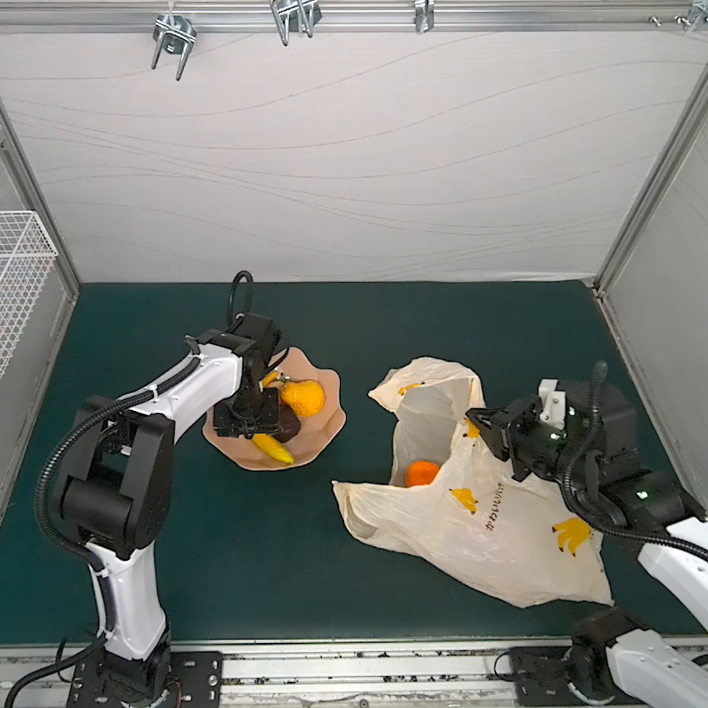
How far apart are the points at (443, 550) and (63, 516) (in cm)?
46.5
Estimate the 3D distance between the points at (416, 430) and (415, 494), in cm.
27.6
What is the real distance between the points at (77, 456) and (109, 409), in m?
0.06
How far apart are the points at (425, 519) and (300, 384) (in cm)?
34.7
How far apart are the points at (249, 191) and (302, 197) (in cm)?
10.5
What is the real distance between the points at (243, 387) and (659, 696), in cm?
56.8
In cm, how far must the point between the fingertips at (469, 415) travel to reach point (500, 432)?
10.0
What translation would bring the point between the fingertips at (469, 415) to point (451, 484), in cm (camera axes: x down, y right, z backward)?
8.0, -4.1, 6.5
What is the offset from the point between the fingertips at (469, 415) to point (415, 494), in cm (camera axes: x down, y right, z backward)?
9.0, -8.9, 7.4
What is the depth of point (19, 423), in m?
1.06
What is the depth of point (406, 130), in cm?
98.8
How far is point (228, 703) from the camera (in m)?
0.74
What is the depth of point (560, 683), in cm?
74.7
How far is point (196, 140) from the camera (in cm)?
100.5
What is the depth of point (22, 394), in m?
1.09
